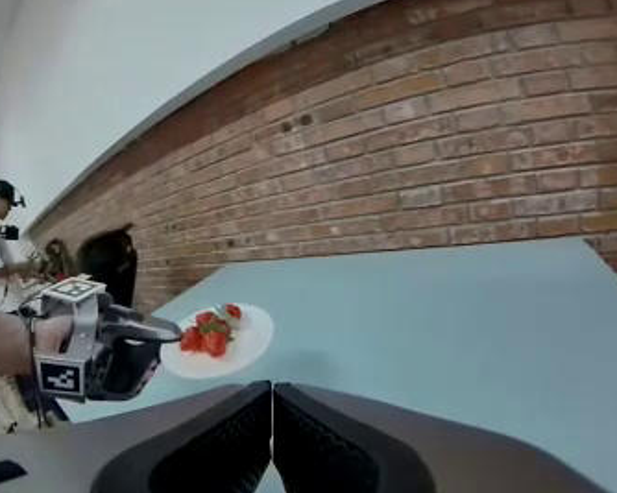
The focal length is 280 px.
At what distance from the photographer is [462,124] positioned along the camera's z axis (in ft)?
2.139

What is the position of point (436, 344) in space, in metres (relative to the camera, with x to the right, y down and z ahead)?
(0.207, 0.155, 0.423)

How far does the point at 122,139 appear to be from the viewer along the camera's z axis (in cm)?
104.4

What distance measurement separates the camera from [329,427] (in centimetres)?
7.5

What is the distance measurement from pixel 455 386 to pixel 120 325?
0.441 m

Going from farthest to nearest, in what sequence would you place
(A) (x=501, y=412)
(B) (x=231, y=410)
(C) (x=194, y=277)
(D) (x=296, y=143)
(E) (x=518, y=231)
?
1. (C) (x=194, y=277)
2. (D) (x=296, y=143)
3. (E) (x=518, y=231)
4. (A) (x=501, y=412)
5. (B) (x=231, y=410)

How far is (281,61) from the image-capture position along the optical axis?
77.5 centimetres

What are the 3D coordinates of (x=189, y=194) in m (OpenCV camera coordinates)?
(-0.511, -0.226, 1.128)

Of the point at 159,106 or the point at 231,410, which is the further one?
the point at 159,106

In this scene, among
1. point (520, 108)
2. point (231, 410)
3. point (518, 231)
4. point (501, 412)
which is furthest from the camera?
point (518, 231)

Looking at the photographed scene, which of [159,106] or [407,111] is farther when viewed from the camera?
[159,106]

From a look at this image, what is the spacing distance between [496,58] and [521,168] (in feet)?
0.923

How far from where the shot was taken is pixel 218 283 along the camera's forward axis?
94.8 cm

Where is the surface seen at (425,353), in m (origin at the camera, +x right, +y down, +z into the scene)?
(0.184, 0.164, 0.409)

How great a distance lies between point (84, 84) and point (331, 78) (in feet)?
4.069

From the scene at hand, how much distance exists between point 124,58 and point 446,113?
1.176 m

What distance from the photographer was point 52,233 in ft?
7.114

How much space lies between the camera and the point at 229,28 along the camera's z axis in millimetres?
663

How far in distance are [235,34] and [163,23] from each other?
1.115 feet

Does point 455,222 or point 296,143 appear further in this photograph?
point 296,143

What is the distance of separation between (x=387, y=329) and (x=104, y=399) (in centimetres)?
45.4

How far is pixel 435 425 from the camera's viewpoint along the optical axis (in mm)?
76

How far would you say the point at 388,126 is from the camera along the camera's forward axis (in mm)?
731
